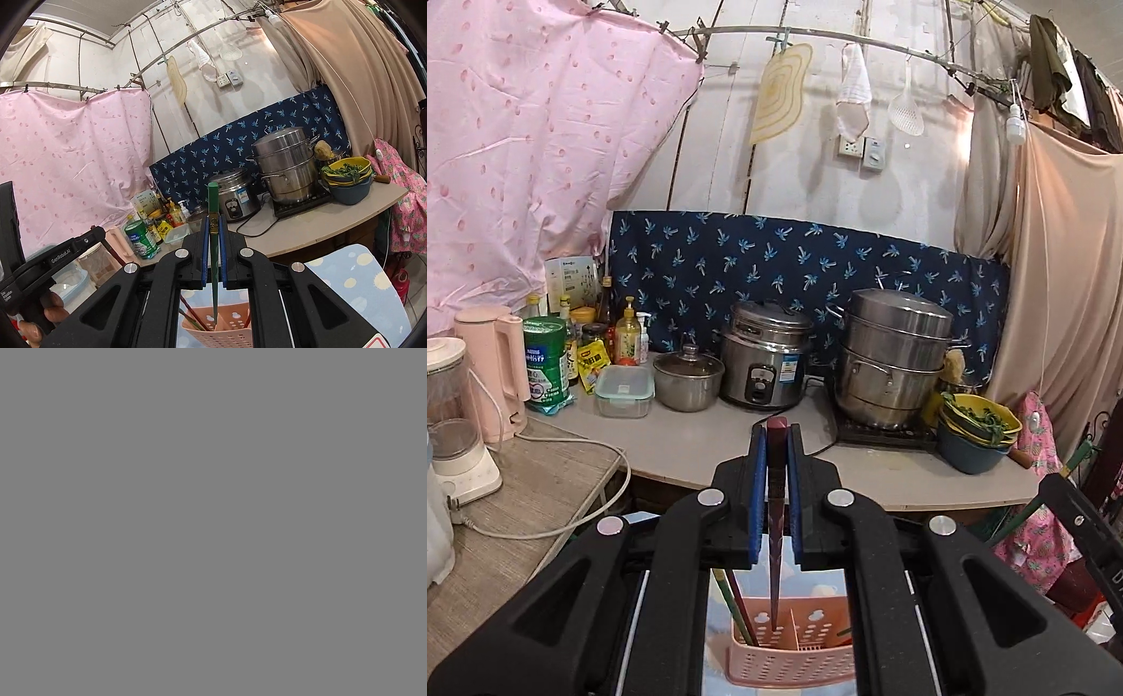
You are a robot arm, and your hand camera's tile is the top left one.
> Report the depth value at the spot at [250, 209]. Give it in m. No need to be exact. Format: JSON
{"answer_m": 0.86}
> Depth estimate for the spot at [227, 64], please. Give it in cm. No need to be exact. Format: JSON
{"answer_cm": 102}
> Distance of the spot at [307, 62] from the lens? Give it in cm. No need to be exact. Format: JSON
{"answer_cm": 74}
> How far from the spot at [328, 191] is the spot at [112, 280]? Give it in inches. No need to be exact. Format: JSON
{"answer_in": 32}
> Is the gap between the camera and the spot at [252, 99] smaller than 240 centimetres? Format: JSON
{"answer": true}
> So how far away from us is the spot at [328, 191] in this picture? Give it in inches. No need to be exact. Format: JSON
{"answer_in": 25}
